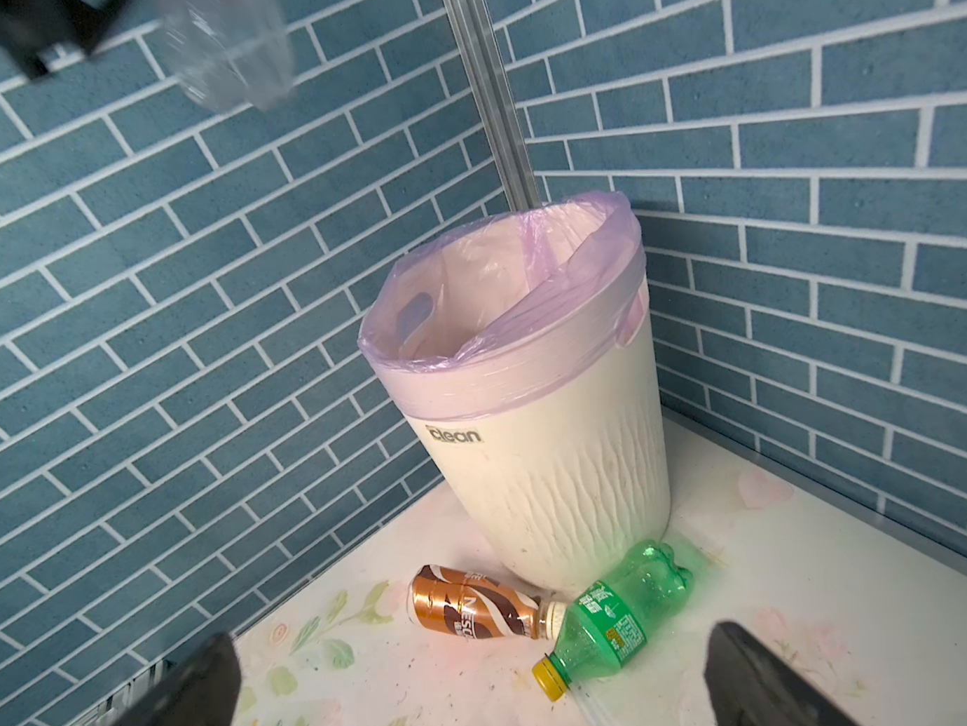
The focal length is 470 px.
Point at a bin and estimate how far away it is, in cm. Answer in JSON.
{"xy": [504, 341], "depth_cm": 32.6}
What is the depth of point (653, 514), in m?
0.474
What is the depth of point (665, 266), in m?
0.532
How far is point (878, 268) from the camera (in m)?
0.347
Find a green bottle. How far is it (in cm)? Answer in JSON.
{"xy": [631, 601], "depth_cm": 41.3}
